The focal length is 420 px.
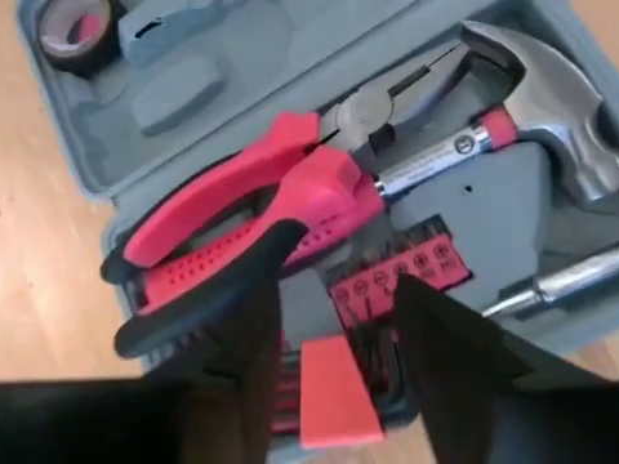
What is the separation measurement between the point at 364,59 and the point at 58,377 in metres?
0.219

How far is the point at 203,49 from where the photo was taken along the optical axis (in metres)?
0.212

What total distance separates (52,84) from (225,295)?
174 millimetres

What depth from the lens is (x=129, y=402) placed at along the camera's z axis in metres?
0.035

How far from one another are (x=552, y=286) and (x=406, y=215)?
0.174 feet

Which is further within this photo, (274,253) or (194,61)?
(194,61)

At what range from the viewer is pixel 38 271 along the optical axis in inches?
8.91

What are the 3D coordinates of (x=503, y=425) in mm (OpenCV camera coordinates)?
(29, 29, 62)

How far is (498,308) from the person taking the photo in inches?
5.51

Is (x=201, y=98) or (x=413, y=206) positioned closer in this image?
(x=413, y=206)

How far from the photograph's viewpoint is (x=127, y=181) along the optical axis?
20.6 centimetres

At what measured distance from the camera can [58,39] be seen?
22.4 cm

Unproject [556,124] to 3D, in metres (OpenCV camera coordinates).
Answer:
(0.083, -0.036, 0.141)

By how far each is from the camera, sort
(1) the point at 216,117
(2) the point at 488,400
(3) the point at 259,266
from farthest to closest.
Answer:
(1) the point at 216,117
(3) the point at 259,266
(2) the point at 488,400

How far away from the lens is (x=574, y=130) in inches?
5.54

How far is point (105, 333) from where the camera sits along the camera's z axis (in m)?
0.211

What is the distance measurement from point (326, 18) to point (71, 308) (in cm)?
19.5

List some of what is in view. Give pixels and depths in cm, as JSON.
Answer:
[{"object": "hammer", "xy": [538, 96], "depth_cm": 14.5}]
